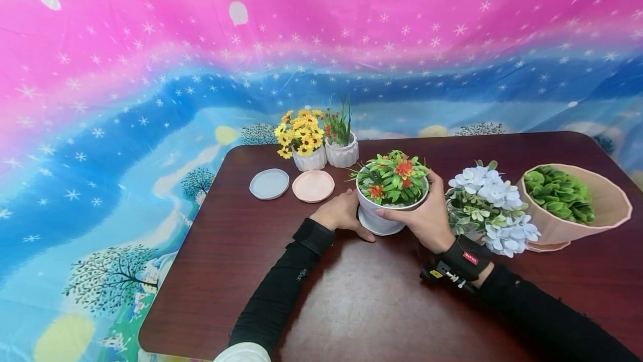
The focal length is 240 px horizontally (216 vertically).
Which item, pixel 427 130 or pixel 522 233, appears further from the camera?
pixel 427 130

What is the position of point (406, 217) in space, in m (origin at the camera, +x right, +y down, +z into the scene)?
(0.143, 0.065, 0.381)

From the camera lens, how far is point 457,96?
1.918ft

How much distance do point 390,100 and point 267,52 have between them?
321 mm

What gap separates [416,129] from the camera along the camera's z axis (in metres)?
0.671

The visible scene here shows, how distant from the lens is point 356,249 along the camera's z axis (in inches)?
19.46

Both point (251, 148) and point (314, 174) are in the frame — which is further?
point (251, 148)

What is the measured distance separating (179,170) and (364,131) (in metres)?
0.505

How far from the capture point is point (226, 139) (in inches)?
28.43

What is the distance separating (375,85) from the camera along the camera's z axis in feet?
1.818

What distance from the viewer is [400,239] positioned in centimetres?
49.2

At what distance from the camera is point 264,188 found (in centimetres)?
62.1

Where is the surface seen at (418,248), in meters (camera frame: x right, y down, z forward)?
(0.203, 0.152, 0.475)

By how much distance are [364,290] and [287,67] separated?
0.561m

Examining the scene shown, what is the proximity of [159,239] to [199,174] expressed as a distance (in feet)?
0.735

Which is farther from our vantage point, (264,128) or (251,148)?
(251,148)

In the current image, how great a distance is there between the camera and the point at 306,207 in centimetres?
57.7

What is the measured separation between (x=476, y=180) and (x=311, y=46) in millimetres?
438

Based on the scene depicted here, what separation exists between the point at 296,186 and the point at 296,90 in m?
0.272

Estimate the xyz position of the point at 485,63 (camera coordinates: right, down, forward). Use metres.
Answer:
(0.350, -0.273, 0.493)

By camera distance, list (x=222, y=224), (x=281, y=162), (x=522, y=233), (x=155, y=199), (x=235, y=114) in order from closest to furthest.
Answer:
(x=522, y=233) < (x=155, y=199) < (x=222, y=224) < (x=235, y=114) < (x=281, y=162)

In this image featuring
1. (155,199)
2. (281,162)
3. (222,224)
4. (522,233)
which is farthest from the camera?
(281,162)

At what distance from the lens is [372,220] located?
51.9 cm
